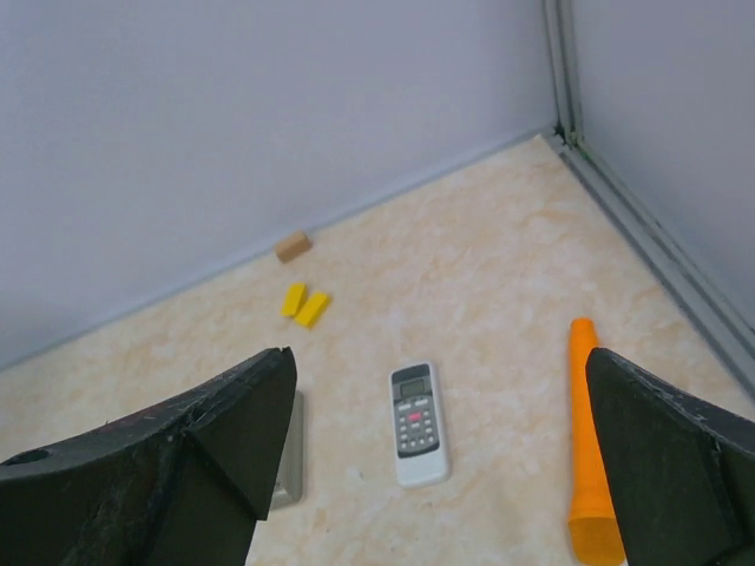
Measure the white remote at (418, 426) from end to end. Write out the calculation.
Real size ≈ 13.1 cm
Endpoints: (413, 364), (423, 485)
Size in the image = √((423 - 413)² + (485 - 364)²) = 121 px
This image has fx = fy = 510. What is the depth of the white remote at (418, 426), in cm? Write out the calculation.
Distance = focal length · real size / size in the image = 510 · 13.1 / 121 = 55.2 cm
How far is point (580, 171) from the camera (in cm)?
72.5
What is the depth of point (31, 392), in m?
0.754
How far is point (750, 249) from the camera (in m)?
0.482
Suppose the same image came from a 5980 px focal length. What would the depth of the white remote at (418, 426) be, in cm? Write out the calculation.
Distance = focal length · real size / size in the image = 5980 · 13.1 / 121 = 647.4 cm
